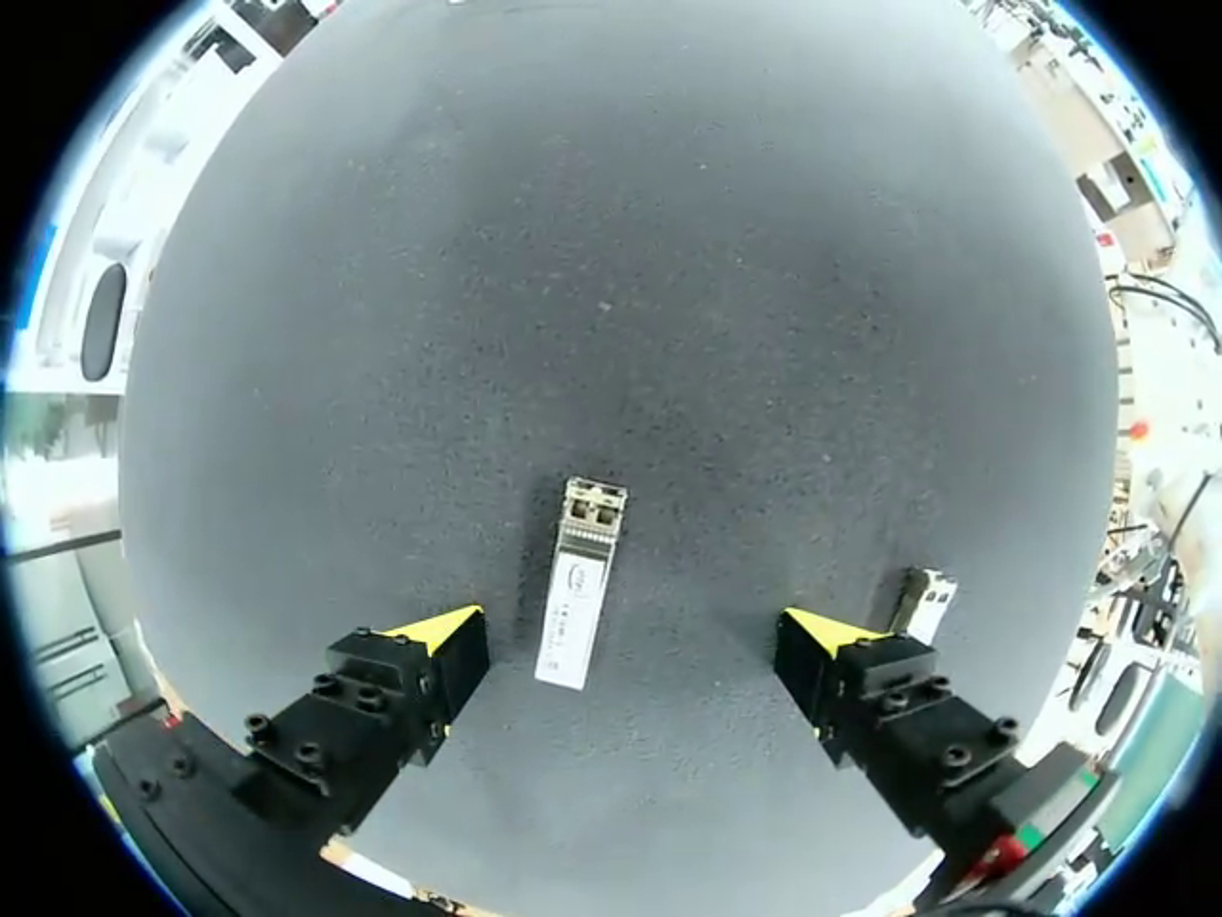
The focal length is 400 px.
[request] I'm about to grab the small silver metal optical module seen at (579,608). How wide is it (centimeters)?
[reply] 1.3 cm
[request] What's the distance to the black counter seen at (611,289) from the camera position (centimeters)?
[reply] 9.9 cm
